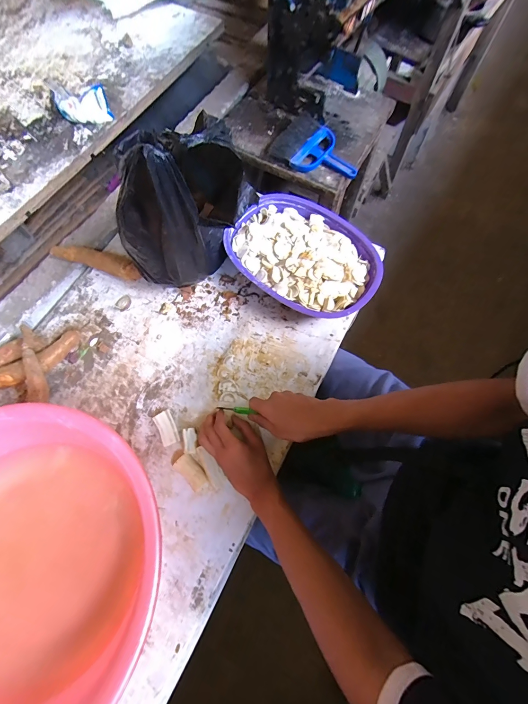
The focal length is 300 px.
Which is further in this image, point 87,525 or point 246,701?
point 246,701

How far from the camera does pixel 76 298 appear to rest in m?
0.630

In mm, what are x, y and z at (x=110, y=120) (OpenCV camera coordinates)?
(-384, -581, 760)

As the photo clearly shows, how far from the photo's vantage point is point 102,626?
16.28 inches

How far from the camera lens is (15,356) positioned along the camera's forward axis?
0.559 meters

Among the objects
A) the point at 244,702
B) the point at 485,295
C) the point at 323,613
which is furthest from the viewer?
the point at 485,295

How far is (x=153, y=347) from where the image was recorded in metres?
0.589

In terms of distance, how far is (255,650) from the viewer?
0.947 metres

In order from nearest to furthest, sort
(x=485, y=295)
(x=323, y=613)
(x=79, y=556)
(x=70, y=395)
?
(x=323, y=613)
(x=79, y=556)
(x=70, y=395)
(x=485, y=295)

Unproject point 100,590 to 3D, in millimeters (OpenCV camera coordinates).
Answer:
(-237, 344, 437)

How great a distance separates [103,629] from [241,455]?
290mm

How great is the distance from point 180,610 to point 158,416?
28.5cm

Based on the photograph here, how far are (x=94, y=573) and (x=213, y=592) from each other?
179mm

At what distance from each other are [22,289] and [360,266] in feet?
2.231

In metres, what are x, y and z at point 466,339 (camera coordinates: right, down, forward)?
(0.855, -0.053, 1.282)

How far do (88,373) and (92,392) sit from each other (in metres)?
0.042

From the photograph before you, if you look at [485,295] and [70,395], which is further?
[485,295]

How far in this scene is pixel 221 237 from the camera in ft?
1.908

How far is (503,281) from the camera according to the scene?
4.479ft

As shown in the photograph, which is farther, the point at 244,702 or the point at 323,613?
the point at 244,702

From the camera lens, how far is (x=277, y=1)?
0.580m

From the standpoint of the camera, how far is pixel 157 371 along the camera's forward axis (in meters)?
0.573

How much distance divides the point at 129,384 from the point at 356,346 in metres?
0.900
